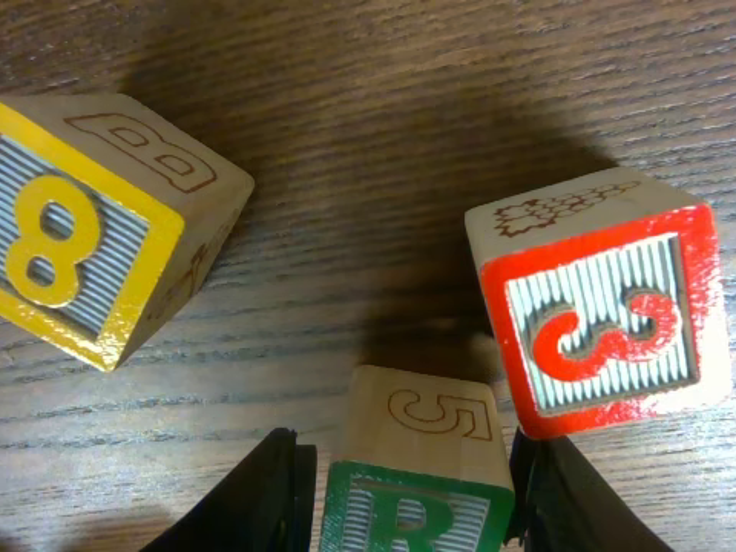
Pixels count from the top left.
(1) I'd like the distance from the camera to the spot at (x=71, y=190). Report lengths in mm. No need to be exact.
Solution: 67 millimetres
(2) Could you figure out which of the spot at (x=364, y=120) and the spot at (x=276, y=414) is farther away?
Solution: the spot at (x=276, y=414)
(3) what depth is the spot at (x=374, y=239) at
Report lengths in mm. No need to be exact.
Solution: 97 millimetres
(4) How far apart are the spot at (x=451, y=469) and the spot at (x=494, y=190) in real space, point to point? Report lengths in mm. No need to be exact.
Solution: 49 millimetres
